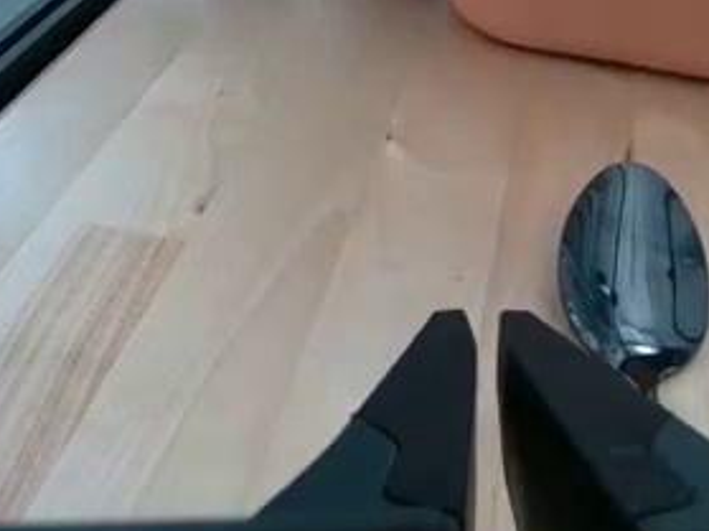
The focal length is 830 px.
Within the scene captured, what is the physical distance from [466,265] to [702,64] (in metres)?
0.156

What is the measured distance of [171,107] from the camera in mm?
315

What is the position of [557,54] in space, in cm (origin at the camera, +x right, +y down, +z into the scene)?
(8.9, -9.2, 35.2)

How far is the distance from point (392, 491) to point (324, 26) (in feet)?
1.069

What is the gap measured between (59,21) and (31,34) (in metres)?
0.014

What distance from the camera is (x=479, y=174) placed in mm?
289

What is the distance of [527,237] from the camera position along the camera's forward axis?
0.872 feet

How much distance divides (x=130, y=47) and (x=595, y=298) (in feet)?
0.733

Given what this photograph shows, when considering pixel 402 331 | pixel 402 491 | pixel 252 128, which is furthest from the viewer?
pixel 252 128

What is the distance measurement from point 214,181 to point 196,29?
0.109 metres

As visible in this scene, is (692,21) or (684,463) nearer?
(684,463)

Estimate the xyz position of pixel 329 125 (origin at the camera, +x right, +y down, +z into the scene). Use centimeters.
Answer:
(-0.9, -5.3, 30.9)

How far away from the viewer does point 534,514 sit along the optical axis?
9.0cm

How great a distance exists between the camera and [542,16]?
336 mm

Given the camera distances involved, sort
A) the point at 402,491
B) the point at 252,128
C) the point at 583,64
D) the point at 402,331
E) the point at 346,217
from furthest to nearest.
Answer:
the point at 583,64 > the point at 252,128 > the point at 346,217 > the point at 402,331 > the point at 402,491

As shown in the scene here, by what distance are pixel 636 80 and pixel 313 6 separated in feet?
0.489

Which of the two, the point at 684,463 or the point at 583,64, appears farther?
the point at 583,64

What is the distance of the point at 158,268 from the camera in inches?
9.97

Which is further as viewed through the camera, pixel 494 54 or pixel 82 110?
pixel 494 54

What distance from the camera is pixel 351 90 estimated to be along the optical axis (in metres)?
0.327

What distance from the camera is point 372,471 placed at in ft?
0.213

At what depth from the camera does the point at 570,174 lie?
0.290 m

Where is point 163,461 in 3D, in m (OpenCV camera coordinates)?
(-0.045, 0.047, 0.206)
